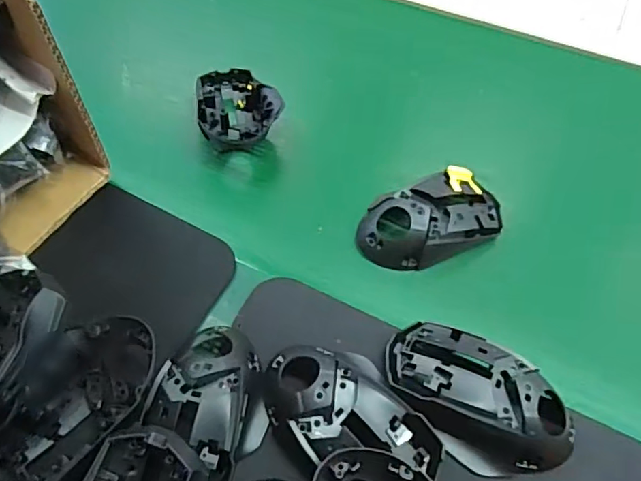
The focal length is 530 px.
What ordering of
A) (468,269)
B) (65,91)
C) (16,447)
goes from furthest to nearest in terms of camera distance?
1. (468,269)
2. (65,91)
3. (16,447)

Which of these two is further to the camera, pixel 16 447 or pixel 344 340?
pixel 344 340

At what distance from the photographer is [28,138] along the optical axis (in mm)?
367

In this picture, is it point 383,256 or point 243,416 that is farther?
point 383,256

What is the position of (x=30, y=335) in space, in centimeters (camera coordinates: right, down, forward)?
(-17.3, 5.7, 29.5)

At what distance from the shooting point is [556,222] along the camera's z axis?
82.8cm

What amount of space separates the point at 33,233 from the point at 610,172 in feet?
2.359

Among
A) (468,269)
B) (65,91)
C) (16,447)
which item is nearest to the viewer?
(16,447)

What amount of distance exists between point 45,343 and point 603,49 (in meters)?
0.620

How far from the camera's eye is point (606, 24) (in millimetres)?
625

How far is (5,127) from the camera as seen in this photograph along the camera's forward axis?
0.342m

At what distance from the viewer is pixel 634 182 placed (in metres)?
0.747

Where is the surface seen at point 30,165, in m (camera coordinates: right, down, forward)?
(-0.215, -0.055, 0.370)

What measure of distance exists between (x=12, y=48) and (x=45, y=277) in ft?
0.539

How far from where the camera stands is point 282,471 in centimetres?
32.3

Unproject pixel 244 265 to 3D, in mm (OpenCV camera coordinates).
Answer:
(-60, 19, 402)

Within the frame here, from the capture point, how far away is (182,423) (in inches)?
11.78

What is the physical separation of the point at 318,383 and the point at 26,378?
0.176 m

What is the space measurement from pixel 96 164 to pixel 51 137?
45 millimetres

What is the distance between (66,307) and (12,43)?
189 mm

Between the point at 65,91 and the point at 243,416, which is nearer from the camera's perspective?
the point at 243,416

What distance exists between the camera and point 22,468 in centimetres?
29.4

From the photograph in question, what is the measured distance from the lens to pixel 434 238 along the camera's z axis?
406 millimetres
